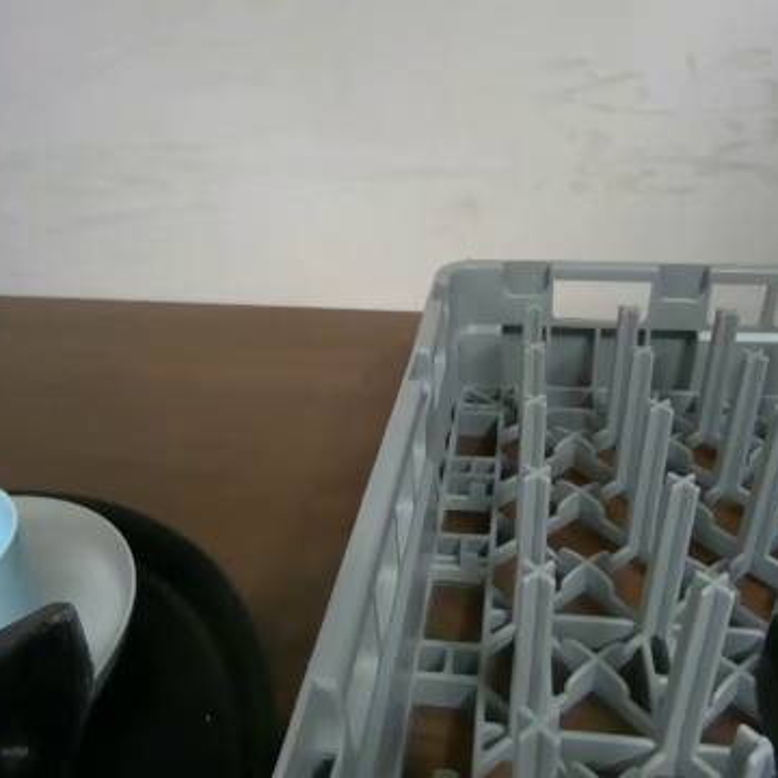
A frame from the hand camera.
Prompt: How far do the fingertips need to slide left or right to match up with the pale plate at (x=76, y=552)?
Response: Just about 17.5 cm left.

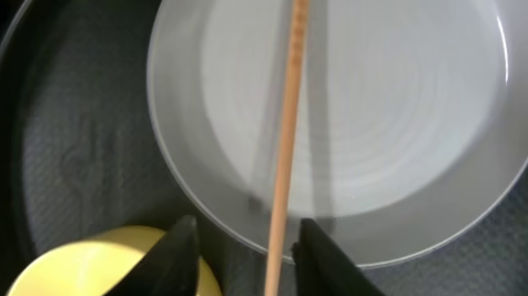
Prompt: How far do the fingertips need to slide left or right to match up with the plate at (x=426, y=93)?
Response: Just about 9.3 cm right.

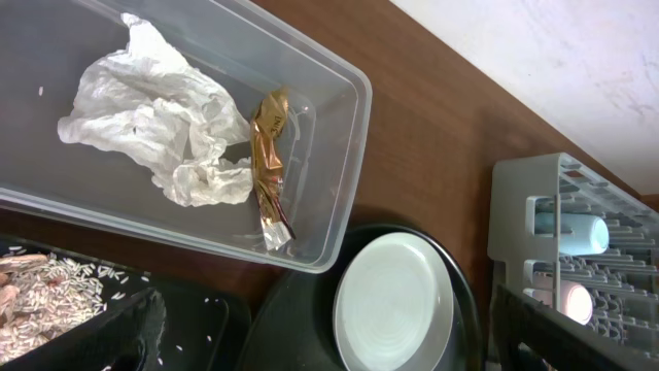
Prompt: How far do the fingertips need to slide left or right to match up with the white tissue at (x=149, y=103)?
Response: Just about 14.3 cm left.

